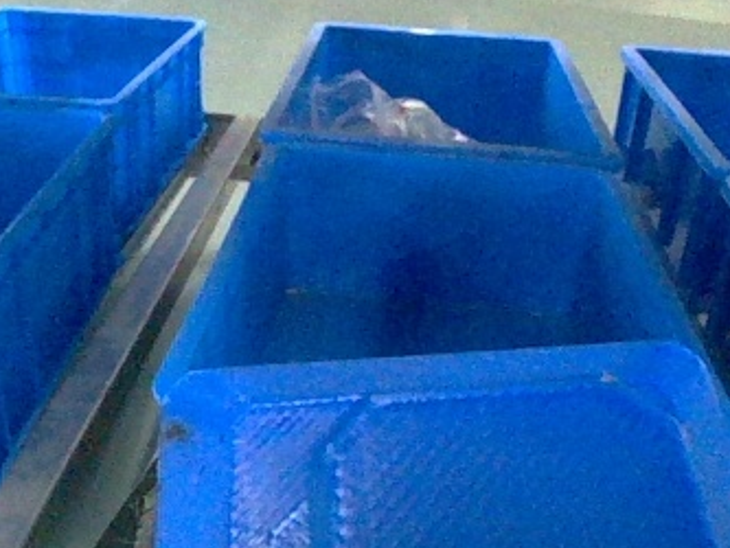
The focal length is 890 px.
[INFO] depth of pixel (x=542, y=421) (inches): 2.7
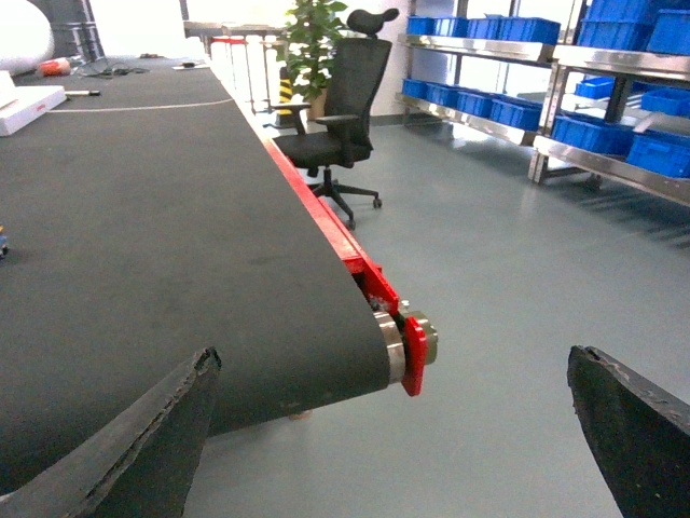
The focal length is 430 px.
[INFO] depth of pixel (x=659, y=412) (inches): 3.0
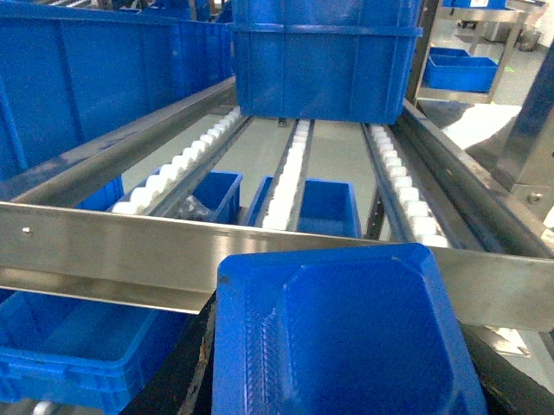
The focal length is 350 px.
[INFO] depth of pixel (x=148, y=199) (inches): 14.8
